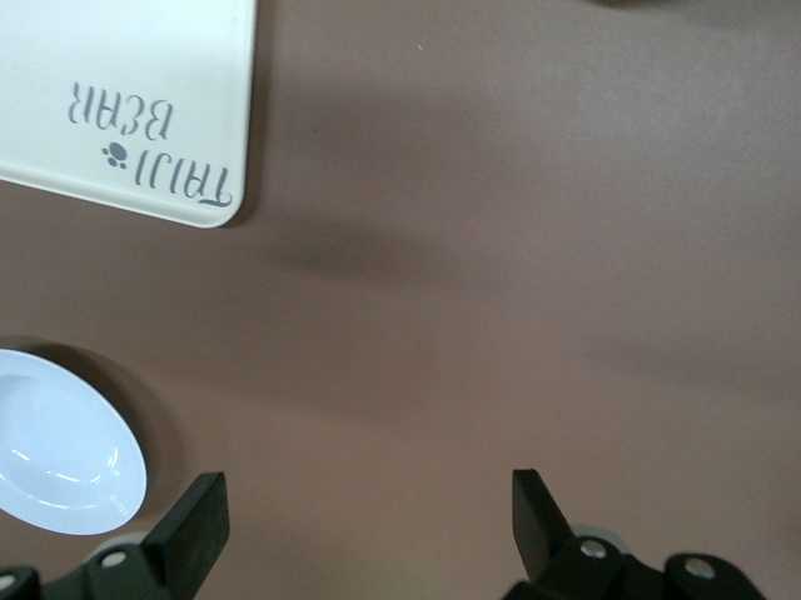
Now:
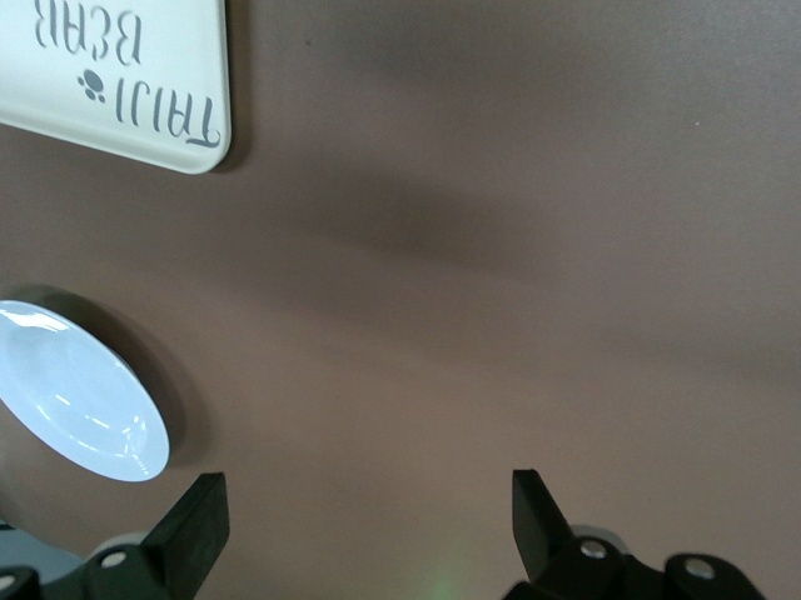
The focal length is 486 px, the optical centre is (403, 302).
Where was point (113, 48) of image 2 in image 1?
[142, 126]
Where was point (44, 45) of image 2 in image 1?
[75, 122]
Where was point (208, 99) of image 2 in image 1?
[224, 168]
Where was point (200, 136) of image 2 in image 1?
[213, 198]
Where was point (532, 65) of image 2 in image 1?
[481, 152]
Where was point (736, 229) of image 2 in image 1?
[622, 264]
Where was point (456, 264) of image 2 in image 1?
[425, 297]
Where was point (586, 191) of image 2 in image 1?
[521, 240]
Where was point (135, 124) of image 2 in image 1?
[152, 187]
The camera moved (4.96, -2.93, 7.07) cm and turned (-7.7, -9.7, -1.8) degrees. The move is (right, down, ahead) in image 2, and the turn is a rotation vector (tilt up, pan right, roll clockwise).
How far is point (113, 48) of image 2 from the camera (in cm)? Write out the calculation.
Same point in image 1: (142, 126)
Lens distortion: small
Without the rotation = (142, 126) rotated by (7.7, 9.7, 1.8) degrees = (235, 57)
Disparity in x = 235 - 113 = 122 px
Pixels from centre = 235 - 403 = -168 px
Depth = (focal length * move right - pixels from centre * move ahead) / disparity = (486 * 4.96 - (-168) * 7.07) / 122 = (2410.56 - (-1187.76)) / 122 = 3598.32 / 122 = 29.5 cm
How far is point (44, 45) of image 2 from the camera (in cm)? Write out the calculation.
Same point in image 1: (75, 122)
Lens distortion: small
Without the rotation = (75, 122) rotated by (7.7, 9.7, 1.8) degrees = (175, 56)
Disparity in x = 175 - 44 = 131 px
Pixels from centre = 175 - 403 = -228 px
Depth = (focal length * move right - pixels from centre * move ahead) / disparity = (486 * 4.96 - (-228) * 7.07) / 131 = (2410.56 - (-1611.96)) / 131 = 4022.52 / 131 = 30.7 cm
